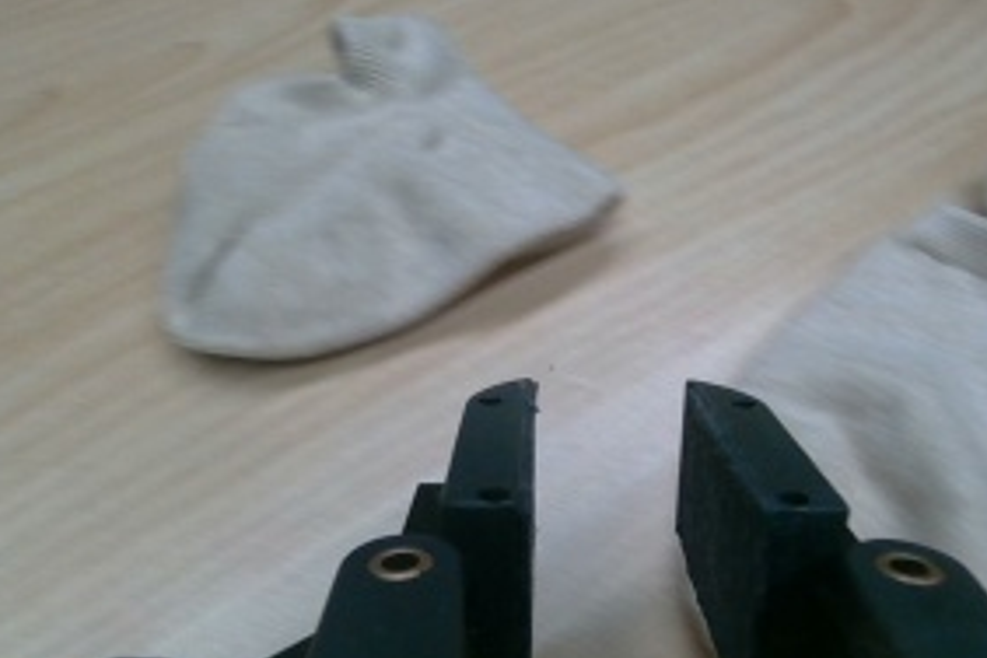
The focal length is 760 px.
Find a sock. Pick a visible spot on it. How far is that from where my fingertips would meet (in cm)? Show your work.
Where the fingertips would meet: pixel (604, 446), depth ≈ 11.2 cm
Sock: pixel (379, 183), depth ≈ 16.6 cm
Forward = object depth - fingertip depth = 16.6 - 11.2 = 5.4 cm
Right of the fingertips ≈ -4.4 cm
Down from the fingertips ≈ -5.4 cm
Total distance = sqrt(forward^2 + right^2 + down^2) = sqrt(5.4^2 + (-4.4)^2 + (-5.4)^2) = 8.8 cm
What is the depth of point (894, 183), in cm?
19.3
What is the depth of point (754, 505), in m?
0.07
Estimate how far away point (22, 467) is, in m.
0.14
